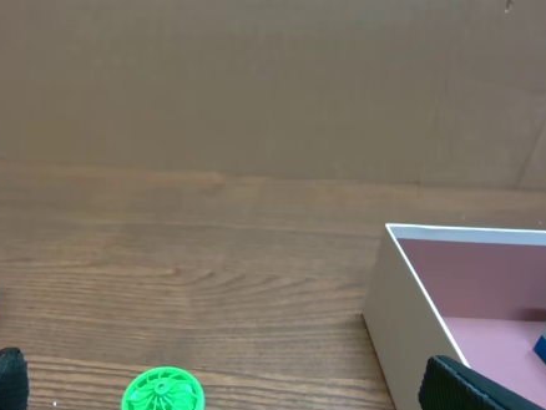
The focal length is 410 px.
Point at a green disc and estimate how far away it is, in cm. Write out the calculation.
Position in the image: (163, 404)
Edges: (121, 407), (203, 407)
Span in pixels = 203 − 121 = 82 px
True span ≈ 4.9 cm
Depth = focal length × true span / span in pixels = 410 × 4.9 / 82 = 24.5 cm
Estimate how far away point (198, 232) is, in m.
0.463
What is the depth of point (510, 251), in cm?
31.7
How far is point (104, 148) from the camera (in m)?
0.605
